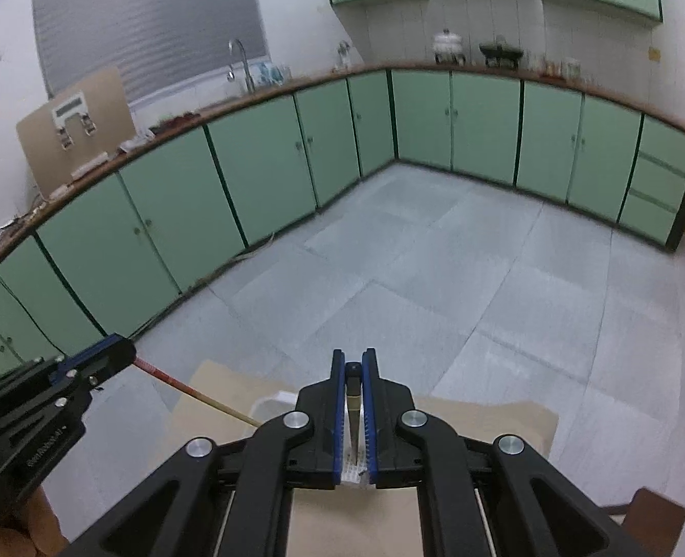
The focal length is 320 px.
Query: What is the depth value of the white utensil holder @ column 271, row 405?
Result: 0.32 metres
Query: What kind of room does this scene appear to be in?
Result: It appears to be a kitchen with a grey tiled floor.
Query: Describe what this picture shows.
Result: A black robotic gripper holds a thin dark-topped stick over a white container, with another gripper at the left holding a thin red and tan stick, in a room lined with green cabinets.
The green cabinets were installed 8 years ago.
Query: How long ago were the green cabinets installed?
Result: 8 years ago
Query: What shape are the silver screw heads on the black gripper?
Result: Round
